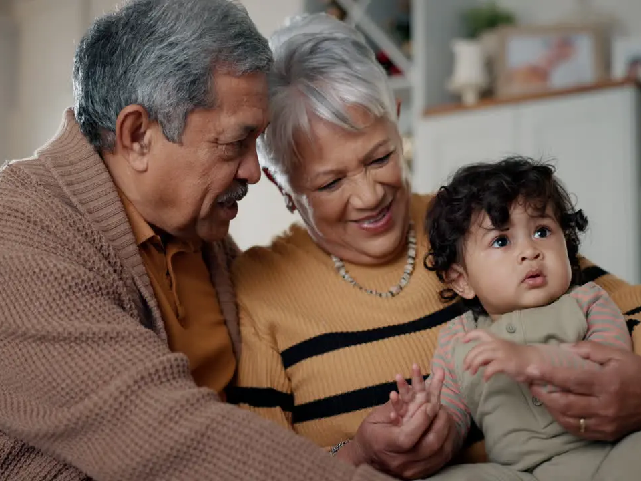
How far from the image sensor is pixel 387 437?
1303 mm

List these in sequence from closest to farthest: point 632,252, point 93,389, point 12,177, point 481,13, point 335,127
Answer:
point 93,389 → point 12,177 → point 335,127 → point 632,252 → point 481,13

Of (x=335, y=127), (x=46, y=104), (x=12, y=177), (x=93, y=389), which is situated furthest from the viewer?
(x=46, y=104)

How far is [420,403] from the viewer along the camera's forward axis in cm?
129

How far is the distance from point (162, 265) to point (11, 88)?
15.1 feet

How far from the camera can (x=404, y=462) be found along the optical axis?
4.37 feet

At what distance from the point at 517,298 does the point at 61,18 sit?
4.58 m

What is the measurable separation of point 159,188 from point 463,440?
0.66 metres

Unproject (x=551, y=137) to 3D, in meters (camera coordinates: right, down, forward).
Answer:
(1.04, -0.46, 3.91)

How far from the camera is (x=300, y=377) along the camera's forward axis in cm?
168

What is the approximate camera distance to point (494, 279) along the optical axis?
4.70 feet

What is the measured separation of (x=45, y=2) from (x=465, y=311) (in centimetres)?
457

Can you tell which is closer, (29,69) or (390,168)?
(390,168)

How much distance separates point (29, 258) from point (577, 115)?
10.1ft

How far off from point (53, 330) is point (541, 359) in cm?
66

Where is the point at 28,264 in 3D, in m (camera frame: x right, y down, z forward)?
(-0.40, 0.03, 1.22)

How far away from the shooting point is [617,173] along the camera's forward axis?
3.71 metres

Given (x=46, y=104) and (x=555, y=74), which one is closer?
(x=555, y=74)

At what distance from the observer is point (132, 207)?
4.95 ft

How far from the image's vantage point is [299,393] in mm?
1683

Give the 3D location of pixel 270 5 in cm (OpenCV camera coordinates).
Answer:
(-24, -116, 435)

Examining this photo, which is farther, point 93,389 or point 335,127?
point 335,127

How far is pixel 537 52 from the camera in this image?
13.7 ft
